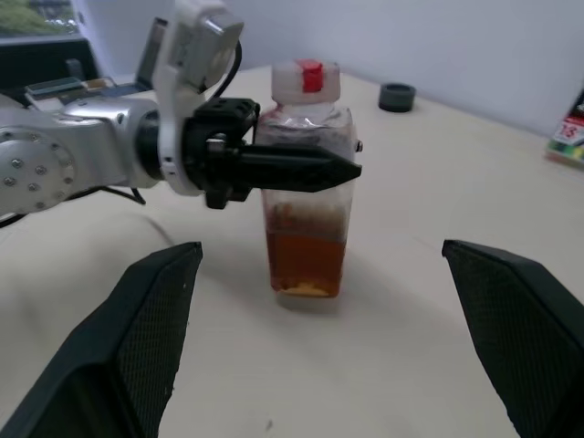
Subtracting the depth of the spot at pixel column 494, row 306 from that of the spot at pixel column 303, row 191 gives fourteen centimetres.
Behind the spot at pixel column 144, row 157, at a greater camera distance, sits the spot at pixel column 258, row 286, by seven centimetres.
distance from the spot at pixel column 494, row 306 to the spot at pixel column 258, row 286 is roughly twenty-five centimetres
